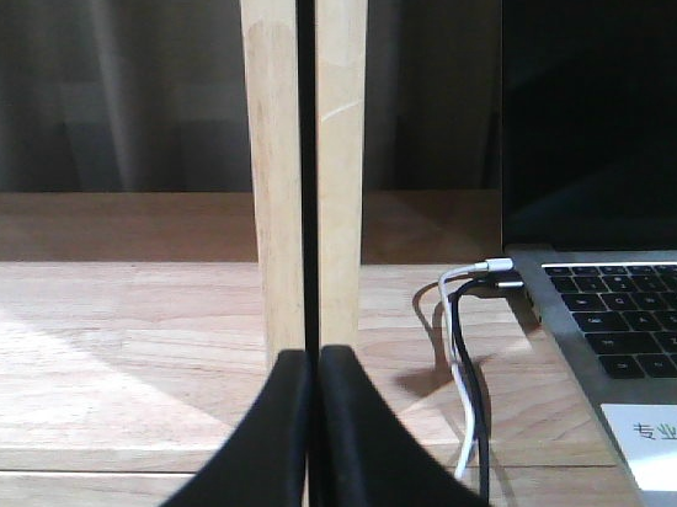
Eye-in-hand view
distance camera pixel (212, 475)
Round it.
7 cm

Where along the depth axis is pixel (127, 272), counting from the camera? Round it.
43 cm

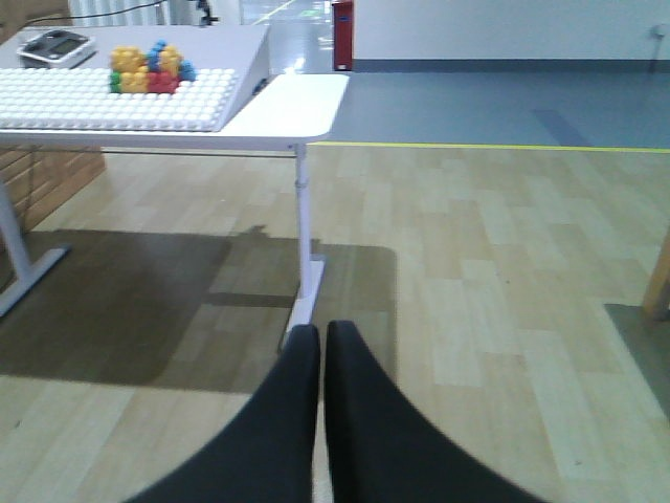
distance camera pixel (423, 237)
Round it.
201 cm

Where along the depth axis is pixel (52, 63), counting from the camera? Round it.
132 cm

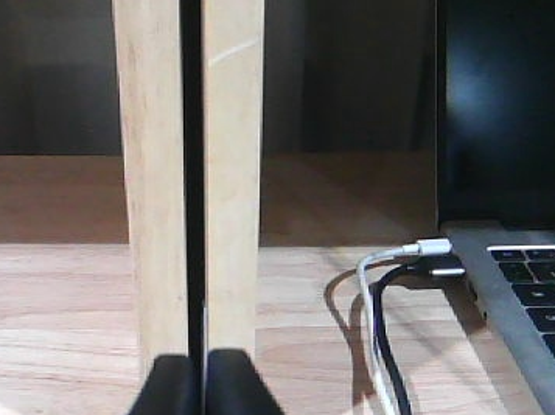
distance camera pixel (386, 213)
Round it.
49 cm

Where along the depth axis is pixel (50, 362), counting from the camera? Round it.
35 cm

